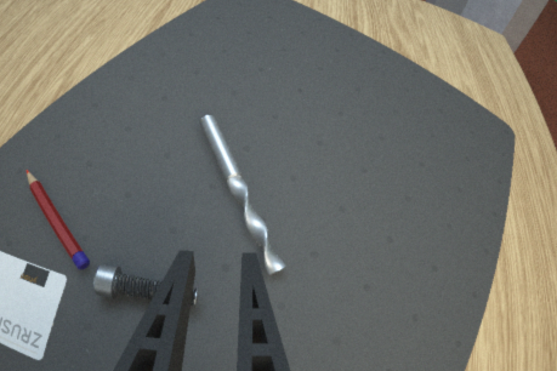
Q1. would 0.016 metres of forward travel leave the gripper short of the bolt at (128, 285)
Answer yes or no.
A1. yes

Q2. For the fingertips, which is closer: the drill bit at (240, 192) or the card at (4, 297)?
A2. Nearer: the drill bit

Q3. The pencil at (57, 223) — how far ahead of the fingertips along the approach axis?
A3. The pencil at (57, 223): 0.067 metres.

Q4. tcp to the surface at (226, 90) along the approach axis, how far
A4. Still 0.192 metres.

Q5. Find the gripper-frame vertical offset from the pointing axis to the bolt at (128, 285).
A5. 0.060 metres down in the wrist view.

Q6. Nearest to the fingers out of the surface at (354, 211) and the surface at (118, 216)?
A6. My pick is the surface at (118, 216).

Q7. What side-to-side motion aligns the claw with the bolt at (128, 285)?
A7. It's 0.055 metres left.

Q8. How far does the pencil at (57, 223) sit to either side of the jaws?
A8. 0.108 metres left to line up with the pencil at (57, 223).

